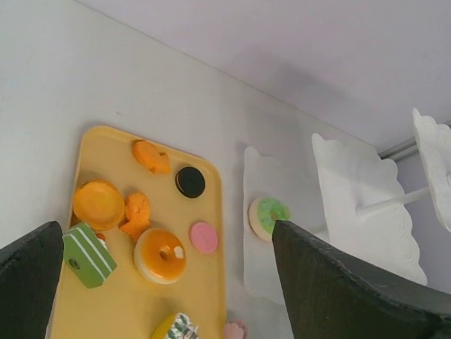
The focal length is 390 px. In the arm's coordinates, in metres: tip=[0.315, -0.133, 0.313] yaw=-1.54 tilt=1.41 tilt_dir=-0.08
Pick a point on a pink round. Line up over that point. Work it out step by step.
Pink round: pixel (202, 235)
Spot straight below the gripper: (9, 328)
Gap right in the picture: about 0.233 m
Gap up in the picture: about 0.137 m
Picture right, in the arm's axes = (cos(yaw), sin(yaw)) = (cos(-1.54), sin(-1.54)) = (0.031, -1.000)
Picture up, in the arm's axes = (-sin(yaw), cos(yaw)) = (1.000, 0.031)
Move = gap right * picture right + gap up * picture up = 0.233 * (0.031, -1.000) + 0.137 * (1.000, 0.031) = (0.144, -0.229) m
Goal = tip + move = (0.315, -0.133) + (0.144, -0.229) = (0.459, -0.362) m
Distance to move = sqrt(0.144^2 + (-0.229)^2) = 0.271 m
Lined up before moving (within 0.02 m)? 0.271 >= 0.02, so no
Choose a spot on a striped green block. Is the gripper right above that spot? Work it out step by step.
Striped green block: pixel (92, 263)
Spot straight below the gripper: (9, 328)
Gap right in the picture: about 0.066 m
Gap up in the picture: about 0.065 m
Picture right, in the arm's axes = (cos(yaw), sin(yaw)) = (cos(-1.54), sin(-1.54)) = (0.031, -1.000)
Picture up, in the arm's axes = (-sin(yaw), cos(yaw)) = (1.000, 0.031)
Move = gap right * picture right + gap up * picture up = 0.066 * (0.031, -1.000) + 0.065 * (1.000, 0.031) = (0.067, -0.064) m
Goal = tip + move = (0.315, -0.133) + (0.067, -0.064) = (0.382, -0.197) m
Distance to move = sqrt(0.067^2 + (-0.064)^2) = 0.093 m
Lined up (within 0.02 m)? 0.093 >= 0.02, so no
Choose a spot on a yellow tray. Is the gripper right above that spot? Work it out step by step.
Yellow tray: pixel (107, 317)
Spot straight below the gripper: (9, 328)
Gap right in the picture: about 0.103 m
Gap up in the picture: about 0.018 m
Picture right, in the arm's axes = (cos(yaw), sin(yaw)) = (cos(-1.54), sin(-1.54)) = (0.031, -1.000)
Picture up, in the arm's axes = (-sin(yaw), cos(yaw)) = (1.000, 0.031)
Move = gap right * picture right + gap up * picture up = 0.103 * (0.031, -1.000) + 0.018 * (1.000, 0.031) = (0.021, -0.102) m
Goal = tip + move = (0.315, -0.133) + (0.021, -0.102) = (0.336, -0.235) m
Distance to move = sqrt(0.021^2 + (-0.102)^2) = 0.104 m
Lined up (within 0.02 m)? 0.104 >= 0.02, so no
